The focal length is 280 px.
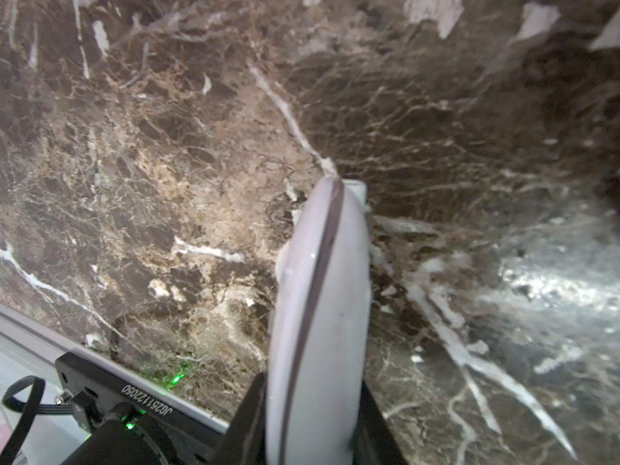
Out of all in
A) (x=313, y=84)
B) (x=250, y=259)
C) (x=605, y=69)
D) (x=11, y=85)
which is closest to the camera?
(x=605, y=69)

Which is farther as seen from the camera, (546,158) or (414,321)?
(414,321)

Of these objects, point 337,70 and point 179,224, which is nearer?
point 337,70

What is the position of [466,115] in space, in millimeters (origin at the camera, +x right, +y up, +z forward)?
(44, 31, 79)

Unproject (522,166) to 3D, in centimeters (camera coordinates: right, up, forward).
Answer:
(5.9, 1.7, 7.7)

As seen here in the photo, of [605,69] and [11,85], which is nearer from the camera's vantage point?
[605,69]

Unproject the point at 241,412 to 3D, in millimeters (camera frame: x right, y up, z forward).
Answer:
(-16, -39, 65)

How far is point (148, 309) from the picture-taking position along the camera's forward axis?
171 millimetres

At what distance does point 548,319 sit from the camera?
0.283 ft

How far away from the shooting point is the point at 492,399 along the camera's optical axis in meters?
0.102

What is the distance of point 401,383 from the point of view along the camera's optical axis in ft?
0.378

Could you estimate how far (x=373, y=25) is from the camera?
81mm

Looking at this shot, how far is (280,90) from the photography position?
0.318 feet

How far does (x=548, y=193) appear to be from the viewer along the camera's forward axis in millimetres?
76

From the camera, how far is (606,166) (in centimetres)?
7.0

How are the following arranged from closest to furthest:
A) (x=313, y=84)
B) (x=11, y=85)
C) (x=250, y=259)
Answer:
(x=313, y=84)
(x=250, y=259)
(x=11, y=85)

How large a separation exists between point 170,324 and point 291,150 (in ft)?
0.416

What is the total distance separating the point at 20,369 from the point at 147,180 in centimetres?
30.0

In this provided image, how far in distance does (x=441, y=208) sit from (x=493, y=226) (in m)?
0.015

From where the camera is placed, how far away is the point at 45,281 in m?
0.212

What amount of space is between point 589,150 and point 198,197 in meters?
0.134

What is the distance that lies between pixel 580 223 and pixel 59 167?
9.32 inches

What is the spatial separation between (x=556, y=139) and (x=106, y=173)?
0.187 m
